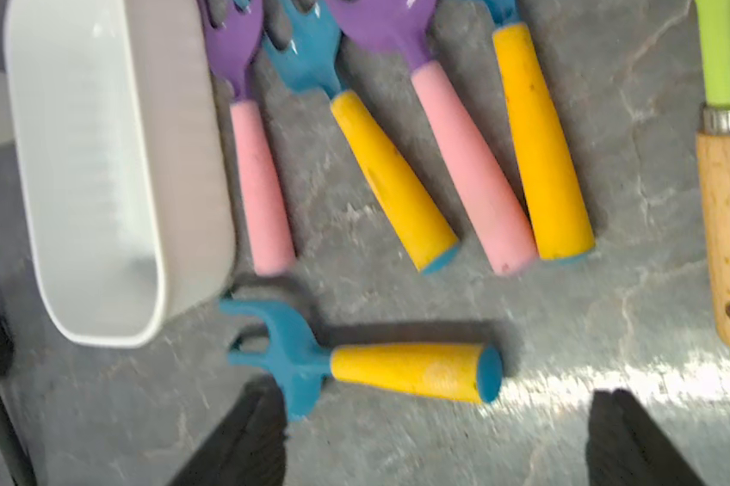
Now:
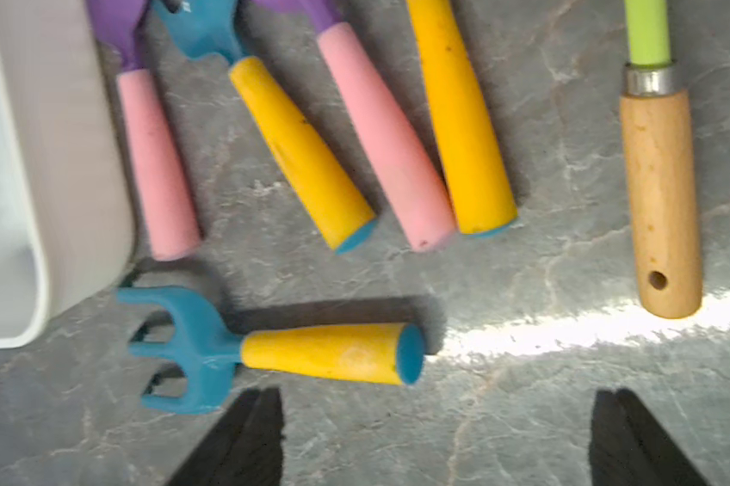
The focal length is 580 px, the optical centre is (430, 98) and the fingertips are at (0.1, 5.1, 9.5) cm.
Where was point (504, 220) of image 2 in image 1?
[583, 249]
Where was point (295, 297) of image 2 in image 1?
[380, 315]
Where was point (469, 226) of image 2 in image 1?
[549, 253]
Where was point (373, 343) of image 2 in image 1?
[454, 362]
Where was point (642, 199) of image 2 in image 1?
[718, 232]
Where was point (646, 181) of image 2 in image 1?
[722, 214]
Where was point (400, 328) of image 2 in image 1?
[480, 349]
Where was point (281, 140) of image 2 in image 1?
[375, 167]
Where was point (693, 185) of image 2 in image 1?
out of view
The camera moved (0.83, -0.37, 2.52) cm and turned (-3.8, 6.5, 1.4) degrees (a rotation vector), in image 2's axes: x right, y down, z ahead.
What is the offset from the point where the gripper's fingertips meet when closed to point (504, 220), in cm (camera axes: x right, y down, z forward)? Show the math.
In image 1: (583, 249)
Lens distortion: small, but non-square pixels can throw off triangulation
Depth by eye ≈ 23.5 cm
Right of the camera ≈ 3.0 cm
Down from the camera ≈ 4.6 cm
From the fingertips = (right, down, depth) - fingertips = (3.0, 4.6, 23.5) - (0.1, 5.1, 9.5) = (2.9, -0.5, 14.0) cm
Is that point where the fingertips would close? no
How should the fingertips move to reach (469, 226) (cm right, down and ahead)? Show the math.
In image 1: (549, 253)
Lens distortion: small, but non-square pixels can throw off triangulation
Depth by eye ≈ 23.7 cm
Right of the camera ≈ 1.6 cm
Down from the camera ≈ 4.9 cm
From the fingertips = (right, down, depth) - fingertips = (1.6, 4.9, 23.7) - (0.1, 5.1, 9.5) = (1.5, -0.2, 14.2) cm
Is that point where the fingertips would close? no
